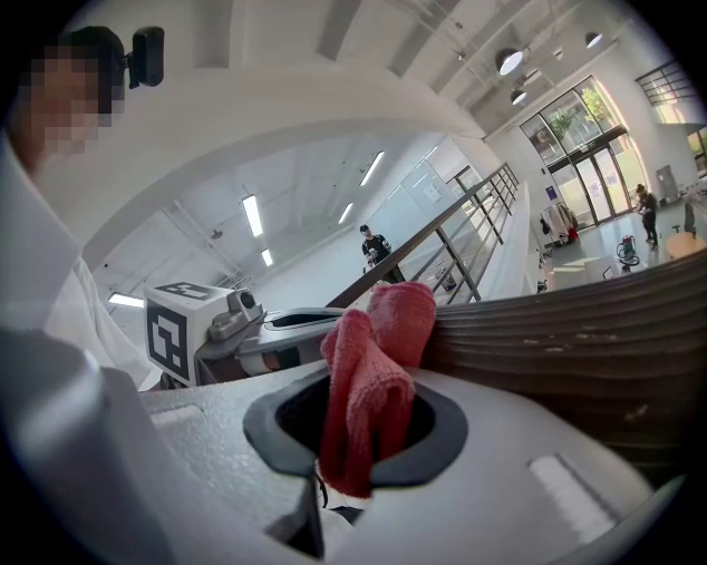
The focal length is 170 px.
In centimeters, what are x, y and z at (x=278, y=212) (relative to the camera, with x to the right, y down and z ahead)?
(-204.6, -189.1, 416.2)

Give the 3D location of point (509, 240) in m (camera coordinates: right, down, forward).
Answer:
(2.206, -0.595, 1.828)

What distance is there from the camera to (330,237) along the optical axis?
6229 mm

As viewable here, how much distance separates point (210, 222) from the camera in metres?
2.753

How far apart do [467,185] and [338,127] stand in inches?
285.26

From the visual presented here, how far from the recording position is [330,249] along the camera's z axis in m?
6.145

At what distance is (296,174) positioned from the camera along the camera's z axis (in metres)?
3.353

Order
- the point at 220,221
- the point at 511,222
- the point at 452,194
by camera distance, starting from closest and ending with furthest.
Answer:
the point at 511,222 → the point at 220,221 → the point at 452,194

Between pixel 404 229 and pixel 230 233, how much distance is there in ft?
16.516

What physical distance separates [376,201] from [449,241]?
498.1 centimetres

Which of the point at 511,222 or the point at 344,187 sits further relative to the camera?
the point at 344,187

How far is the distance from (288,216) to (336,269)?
241.2cm

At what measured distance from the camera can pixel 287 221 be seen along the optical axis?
15.926ft

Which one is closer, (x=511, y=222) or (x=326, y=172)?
(x=511, y=222)

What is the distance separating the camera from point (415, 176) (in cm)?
406.1

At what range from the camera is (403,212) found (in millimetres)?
5001

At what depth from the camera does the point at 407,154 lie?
12.735ft
